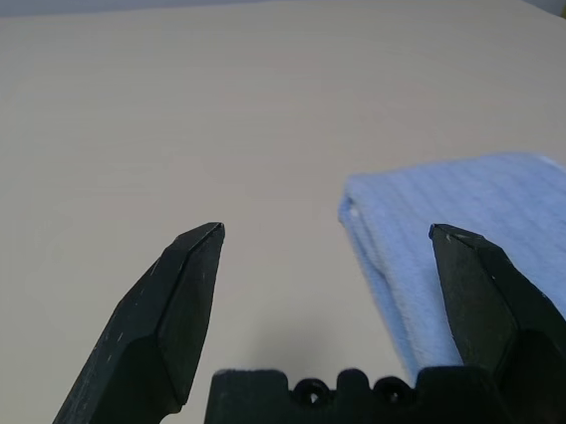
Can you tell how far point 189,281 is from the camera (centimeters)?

Approx. 9.3 cm

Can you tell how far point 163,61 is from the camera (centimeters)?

Approx. 57.2 cm

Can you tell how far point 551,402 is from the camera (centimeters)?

Approx. 7.0 cm

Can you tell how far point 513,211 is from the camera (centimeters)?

Approx. 19.7 cm

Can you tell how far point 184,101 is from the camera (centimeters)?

Approx. 44.6 cm

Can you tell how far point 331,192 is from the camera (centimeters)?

Approx. 28.5 cm

